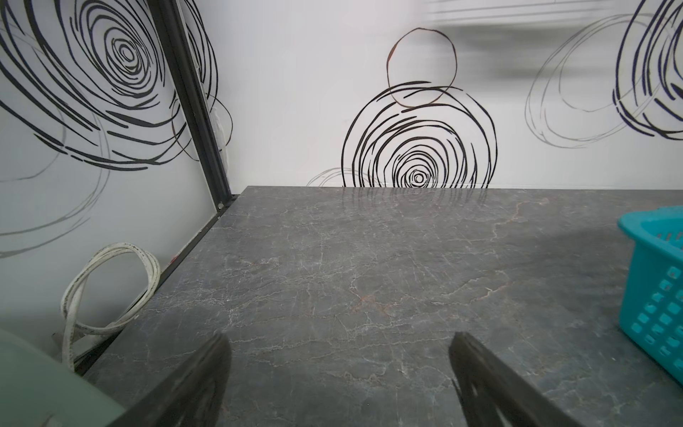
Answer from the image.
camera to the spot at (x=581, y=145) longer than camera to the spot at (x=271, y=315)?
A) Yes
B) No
A

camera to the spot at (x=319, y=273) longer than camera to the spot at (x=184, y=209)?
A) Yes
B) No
B

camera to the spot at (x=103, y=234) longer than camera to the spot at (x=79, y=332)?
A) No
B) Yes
B

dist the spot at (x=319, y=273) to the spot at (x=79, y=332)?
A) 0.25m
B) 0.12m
A

